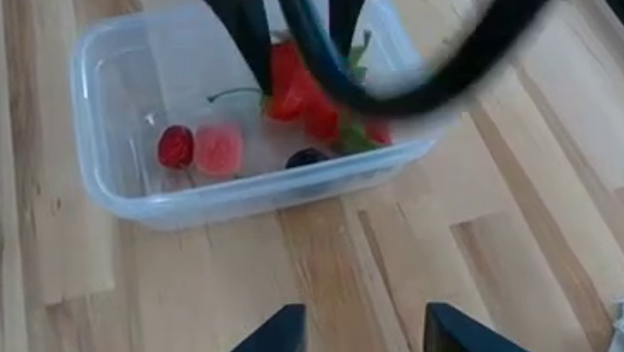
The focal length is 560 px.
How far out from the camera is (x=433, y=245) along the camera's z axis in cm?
30.1

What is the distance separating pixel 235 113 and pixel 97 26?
0.287ft

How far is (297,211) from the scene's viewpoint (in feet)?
1.006

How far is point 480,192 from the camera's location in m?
0.323

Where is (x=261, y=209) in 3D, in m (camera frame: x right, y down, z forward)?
(-0.027, 0.019, 0.300)

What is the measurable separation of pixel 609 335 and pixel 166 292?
228mm

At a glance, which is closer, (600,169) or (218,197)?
(218,197)

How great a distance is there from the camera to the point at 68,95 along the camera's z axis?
34.0cm

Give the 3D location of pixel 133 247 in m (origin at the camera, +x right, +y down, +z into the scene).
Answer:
(-0.093, 0.037, 0.288)

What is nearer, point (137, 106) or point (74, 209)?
point (74, 209)

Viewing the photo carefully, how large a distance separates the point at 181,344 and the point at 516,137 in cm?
23.1

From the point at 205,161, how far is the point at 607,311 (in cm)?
23.0

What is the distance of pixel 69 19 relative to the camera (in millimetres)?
373

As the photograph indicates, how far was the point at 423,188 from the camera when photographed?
1.052 feet

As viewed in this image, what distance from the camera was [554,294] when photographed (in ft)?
0.954

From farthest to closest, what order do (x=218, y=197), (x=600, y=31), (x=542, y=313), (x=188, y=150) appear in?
(x=600, y=31), (x=188, y=150), (x=542, y=313), (x=218, y=197)

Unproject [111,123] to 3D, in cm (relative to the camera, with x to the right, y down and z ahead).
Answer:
(-11.2, -2.9, 31.7)

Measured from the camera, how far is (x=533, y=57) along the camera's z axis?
38.5 cm

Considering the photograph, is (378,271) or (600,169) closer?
(378,271)

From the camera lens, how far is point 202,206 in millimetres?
264

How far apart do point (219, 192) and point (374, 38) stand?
0.144 meters

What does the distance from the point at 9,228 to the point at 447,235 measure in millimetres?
233

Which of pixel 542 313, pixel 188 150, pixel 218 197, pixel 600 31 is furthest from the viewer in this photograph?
pixel 600 31
